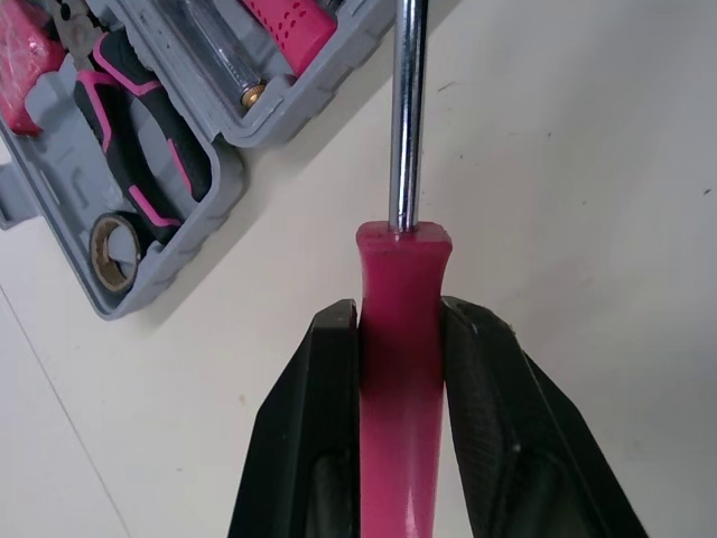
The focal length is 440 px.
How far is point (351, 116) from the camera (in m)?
0.169
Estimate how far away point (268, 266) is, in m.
0.196
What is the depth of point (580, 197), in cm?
13.7
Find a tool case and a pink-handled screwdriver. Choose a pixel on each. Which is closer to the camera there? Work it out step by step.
Tool case: at (58, 179), depth ~ 25.1 cm
Pink-handled screwdriver: at (404, 251), depth ~ 8.6 cm
Depths: 8.6 < 25.1
Closer to the camera: pink-handled screwdriver
